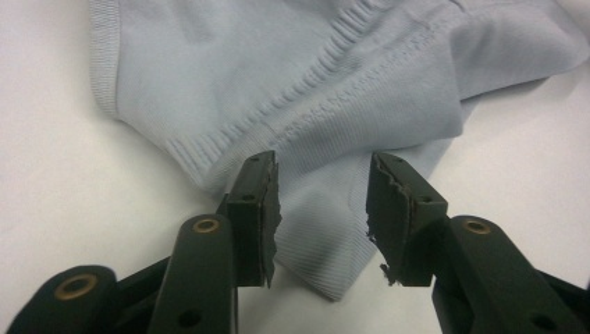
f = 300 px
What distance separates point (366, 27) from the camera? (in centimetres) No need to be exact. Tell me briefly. The depth of point (366, 27) is 15 cm.
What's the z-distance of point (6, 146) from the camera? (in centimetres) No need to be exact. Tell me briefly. Point (6, 146) lies at roughly 14 cm from the camera.
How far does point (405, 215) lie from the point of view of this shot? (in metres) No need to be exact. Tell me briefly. Point (405, 215) sits 0.08 m from the camera.
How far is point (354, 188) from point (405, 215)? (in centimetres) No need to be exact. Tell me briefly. A string stretched from point (354, 188) to point (405, 215) would measure 5 cm.
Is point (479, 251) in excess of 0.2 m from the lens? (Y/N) N
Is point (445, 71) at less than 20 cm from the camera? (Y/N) Y
